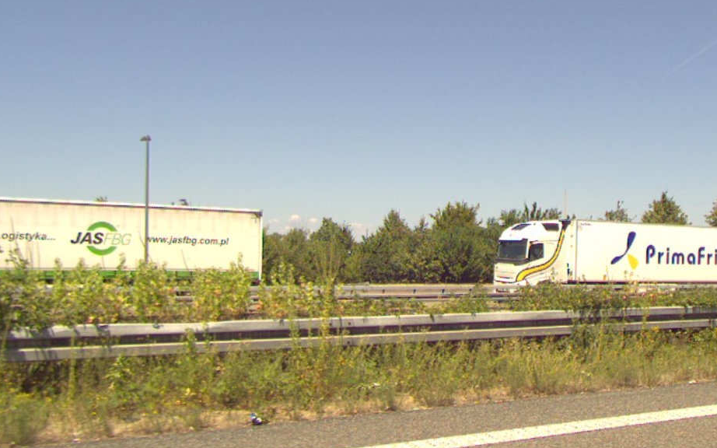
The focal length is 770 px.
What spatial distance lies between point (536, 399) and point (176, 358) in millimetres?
3406

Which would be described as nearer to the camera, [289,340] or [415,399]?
[415,399]

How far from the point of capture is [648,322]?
9.55 m

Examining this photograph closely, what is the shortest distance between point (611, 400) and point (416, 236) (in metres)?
46.7

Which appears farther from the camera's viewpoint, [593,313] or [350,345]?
[593,313]

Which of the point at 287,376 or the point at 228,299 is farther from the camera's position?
the point at 228,299

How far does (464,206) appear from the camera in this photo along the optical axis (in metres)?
65.8

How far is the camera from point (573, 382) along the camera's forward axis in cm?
799

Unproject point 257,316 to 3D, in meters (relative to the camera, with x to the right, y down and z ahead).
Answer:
(-1.00, 0.89, 7.76)

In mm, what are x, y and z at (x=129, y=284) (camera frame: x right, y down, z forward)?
(-2175, 560, 7533)

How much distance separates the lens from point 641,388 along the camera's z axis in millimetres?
7834

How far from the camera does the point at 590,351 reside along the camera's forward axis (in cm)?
827

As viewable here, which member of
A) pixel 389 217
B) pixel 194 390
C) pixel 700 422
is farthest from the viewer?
pixel 389 217

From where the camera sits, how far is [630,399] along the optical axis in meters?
7.10

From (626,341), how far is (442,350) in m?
3.38

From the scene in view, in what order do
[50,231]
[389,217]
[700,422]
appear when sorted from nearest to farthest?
[700,422] → [50,231] → [389,217]

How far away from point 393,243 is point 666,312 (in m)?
48.4

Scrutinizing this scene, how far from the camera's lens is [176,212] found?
3490cm

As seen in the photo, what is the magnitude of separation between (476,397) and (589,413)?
44.9 inches

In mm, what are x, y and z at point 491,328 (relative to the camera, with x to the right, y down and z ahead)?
(1595, 1199, 9029)

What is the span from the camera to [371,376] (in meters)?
7.43

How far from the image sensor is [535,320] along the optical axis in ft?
30.4

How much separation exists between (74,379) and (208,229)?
28.9 meters
